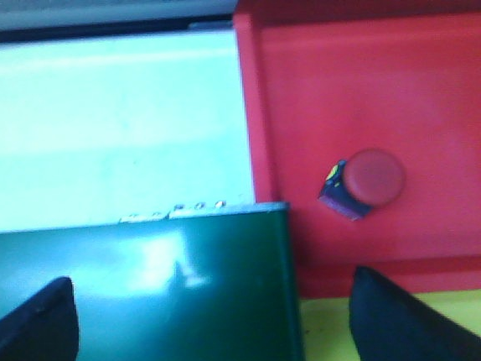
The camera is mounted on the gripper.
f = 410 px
<question>Is the red button narrow enough to grasp if the fingers open to 0.7 in?</question>
<answer>no</answer>
<question>left or right: which way should the red button move to be centred horizontally in the shot?</question>
<answer>left</answer>
<question>Does the red tray seen at (343, 79) have to shift right or left so it's in the horizontal middle of the photo?</question>
<answer>left</answer>
<question>Which way, up or down in the image, would the red button have to slide to end up at the red tray seen at (343, 79)?</question>
<answer>up</answer>
